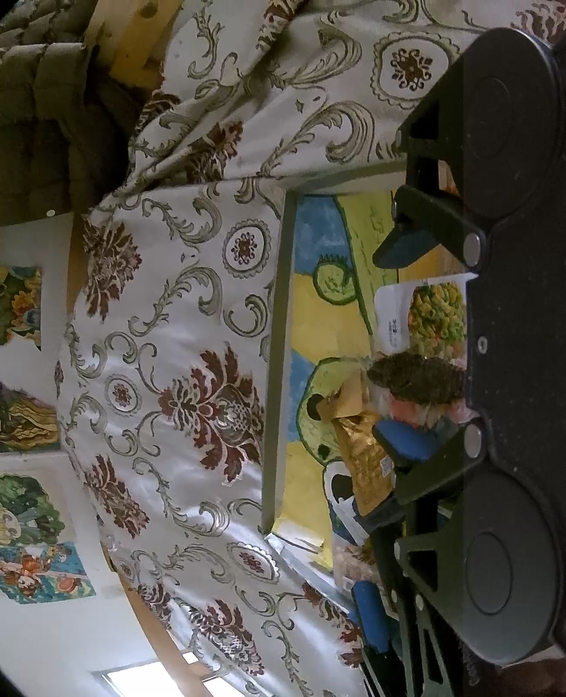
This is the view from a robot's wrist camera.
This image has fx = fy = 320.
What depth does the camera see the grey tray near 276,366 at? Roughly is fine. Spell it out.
Twenty-nine centimetres
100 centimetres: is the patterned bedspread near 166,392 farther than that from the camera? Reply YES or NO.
NO
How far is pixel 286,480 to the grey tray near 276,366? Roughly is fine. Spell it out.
Twelve centimetres
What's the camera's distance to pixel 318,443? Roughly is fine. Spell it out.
Twenty-eight centimetres
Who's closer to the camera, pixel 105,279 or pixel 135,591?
Pixel 105,279
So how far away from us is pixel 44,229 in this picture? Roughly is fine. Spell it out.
Sixty-nine centimetres
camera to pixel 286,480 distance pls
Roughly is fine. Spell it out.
Thirty-one centimetres
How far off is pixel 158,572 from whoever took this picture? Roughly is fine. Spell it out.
Forty-three centimetres
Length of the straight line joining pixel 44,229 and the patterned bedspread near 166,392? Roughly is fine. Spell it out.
Seventy-four centimetres
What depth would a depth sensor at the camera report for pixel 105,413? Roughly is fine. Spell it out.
Forty-five centimetres
